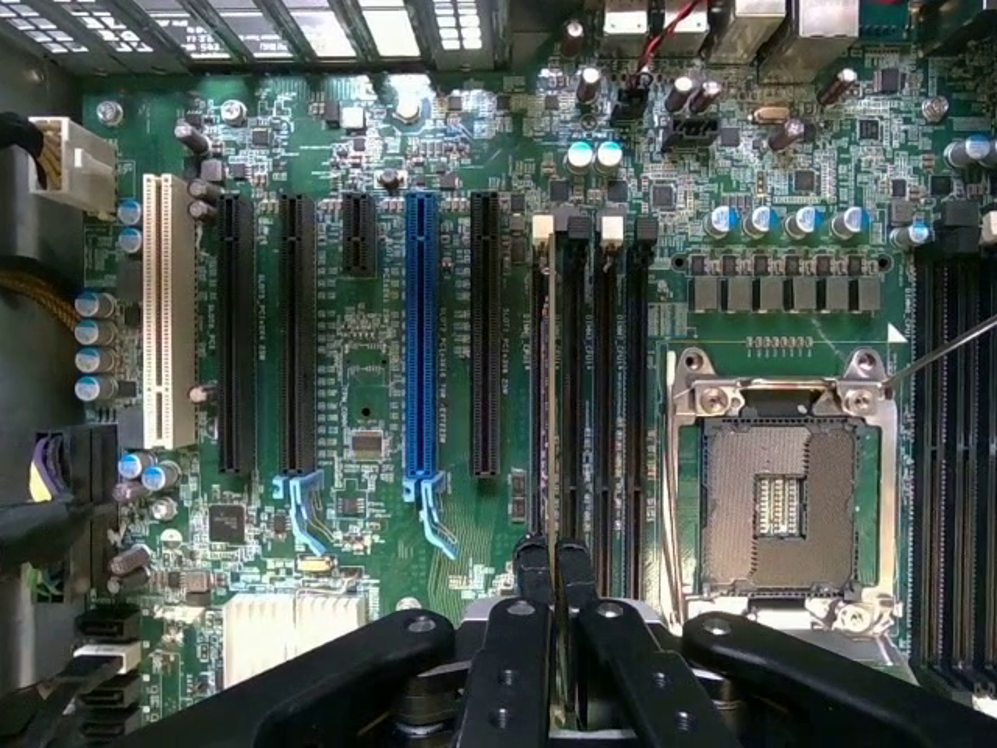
Input: What's the minimum gripper opening that fits around the empty processor socket? Use m.
Output: 0.048
Input: Find the real distance, not the image one, between the empty processor socket at (781, 493) and the green motherboard at (360, 374). Use m.
Output: 0.142
Input: How far back from the lens is the green motherboard? Use m.
Output: 0.203
